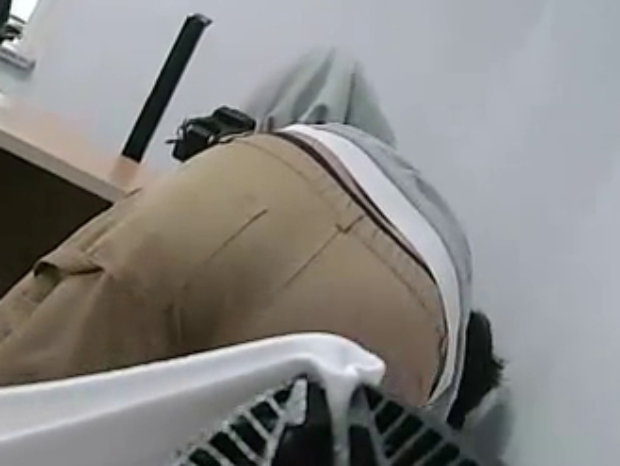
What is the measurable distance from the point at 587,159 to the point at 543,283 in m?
0.279

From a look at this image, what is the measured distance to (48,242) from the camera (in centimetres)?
126.9

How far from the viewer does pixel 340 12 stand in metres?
2.193

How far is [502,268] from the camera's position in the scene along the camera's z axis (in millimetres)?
1610

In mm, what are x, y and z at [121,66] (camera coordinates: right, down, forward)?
(-463, -410, 2177)

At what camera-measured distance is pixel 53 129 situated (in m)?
1.346

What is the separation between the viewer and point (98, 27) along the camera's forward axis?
2.176 metres

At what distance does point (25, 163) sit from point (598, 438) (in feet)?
2.820

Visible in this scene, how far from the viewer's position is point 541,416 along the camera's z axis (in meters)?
1.224

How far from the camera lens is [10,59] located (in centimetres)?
217.9

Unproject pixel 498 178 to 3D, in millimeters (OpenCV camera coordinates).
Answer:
(413, -120, 1850)

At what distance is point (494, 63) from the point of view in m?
2.188

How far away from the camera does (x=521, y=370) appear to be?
1349 mm

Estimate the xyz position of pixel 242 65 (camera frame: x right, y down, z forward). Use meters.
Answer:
(-0.170, -0.423, 2.188)
